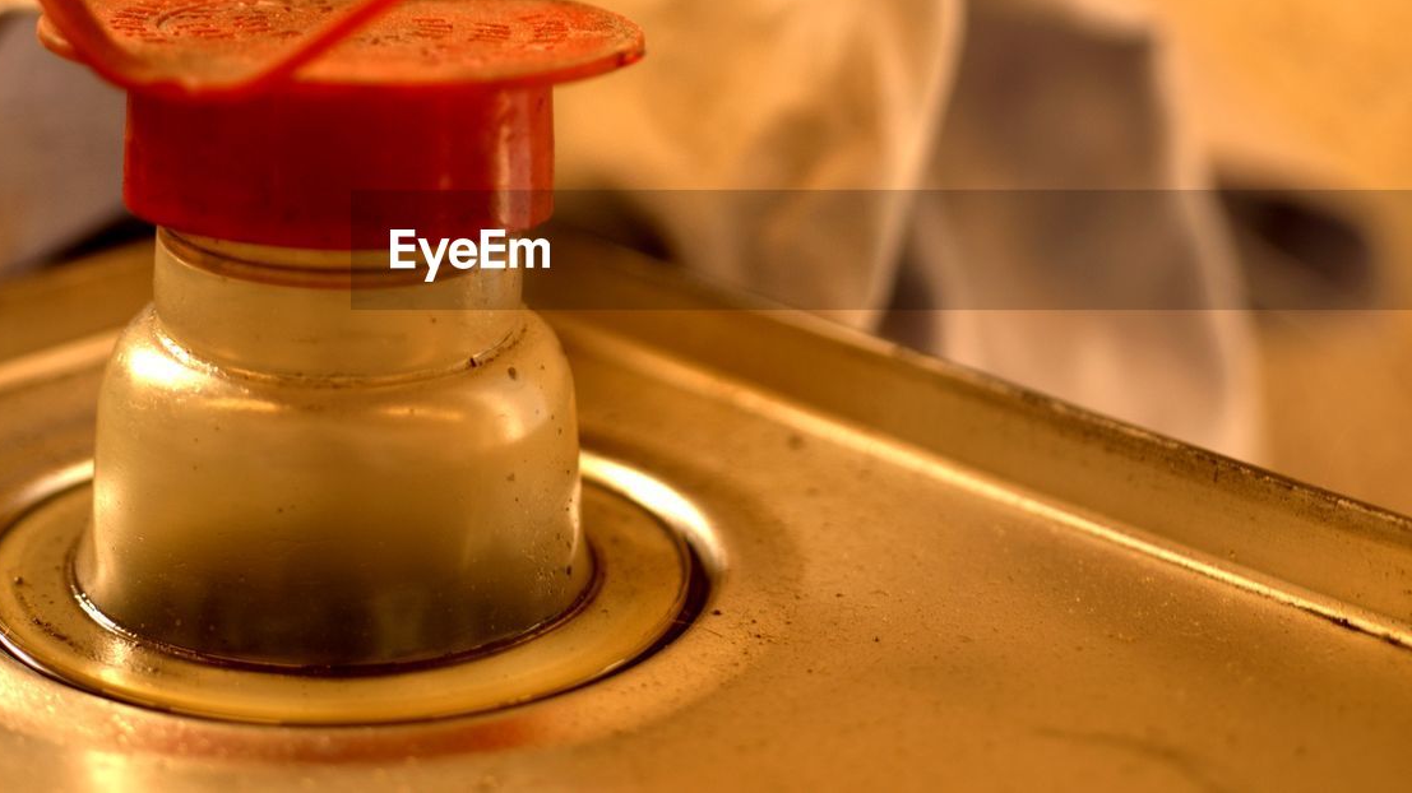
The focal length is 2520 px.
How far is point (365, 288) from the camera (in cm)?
20.1
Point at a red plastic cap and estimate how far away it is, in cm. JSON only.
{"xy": [334, 64], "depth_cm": 19.0}
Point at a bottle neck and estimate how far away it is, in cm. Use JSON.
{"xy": [327, 310], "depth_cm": 20.2}
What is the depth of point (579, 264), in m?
0.298
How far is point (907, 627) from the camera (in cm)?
21.3
